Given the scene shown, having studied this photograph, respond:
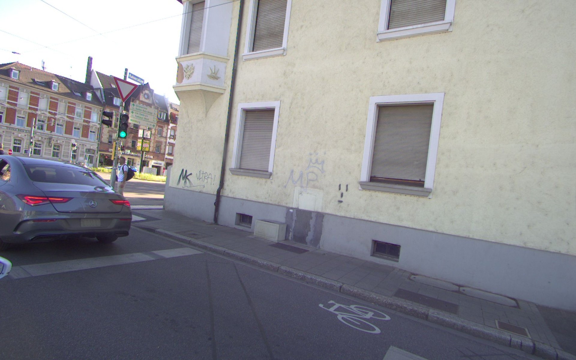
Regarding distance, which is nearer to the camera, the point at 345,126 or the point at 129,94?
the point at 345,126

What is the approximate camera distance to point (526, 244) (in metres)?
5.24

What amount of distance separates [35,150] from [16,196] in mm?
57120

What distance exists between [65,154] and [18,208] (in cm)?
5776

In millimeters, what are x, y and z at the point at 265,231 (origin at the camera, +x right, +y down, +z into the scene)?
(-624, 1071, 7585)

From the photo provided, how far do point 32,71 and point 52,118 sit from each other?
332 inches

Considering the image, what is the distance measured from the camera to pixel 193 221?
9.13 metres

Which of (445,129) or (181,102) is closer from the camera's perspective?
(445,129)

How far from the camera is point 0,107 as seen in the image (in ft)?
140

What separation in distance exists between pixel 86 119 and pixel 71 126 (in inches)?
105

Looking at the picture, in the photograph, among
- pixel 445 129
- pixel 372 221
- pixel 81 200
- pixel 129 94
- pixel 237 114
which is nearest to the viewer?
pixel 81 200

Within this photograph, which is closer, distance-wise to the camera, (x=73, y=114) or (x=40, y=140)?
(x=40, y=140)

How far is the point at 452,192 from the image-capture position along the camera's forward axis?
19.2 ft

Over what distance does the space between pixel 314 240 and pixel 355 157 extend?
2165 mm

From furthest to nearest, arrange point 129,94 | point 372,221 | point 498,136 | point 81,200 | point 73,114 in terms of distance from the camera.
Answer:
point 73,114 > point 129,94 > point 372,221 > point 498,136 > point 81,200

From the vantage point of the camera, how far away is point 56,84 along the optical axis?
48.4 m

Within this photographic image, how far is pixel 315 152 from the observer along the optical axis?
751cm

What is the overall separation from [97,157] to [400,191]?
61.4 m

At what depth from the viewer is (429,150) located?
614cm

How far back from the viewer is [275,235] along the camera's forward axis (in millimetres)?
7398

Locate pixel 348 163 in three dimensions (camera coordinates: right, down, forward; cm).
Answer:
(141, -56, 704)

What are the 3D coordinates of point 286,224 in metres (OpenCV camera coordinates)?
(-0.08, 0.91, 7.66)

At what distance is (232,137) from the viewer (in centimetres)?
899
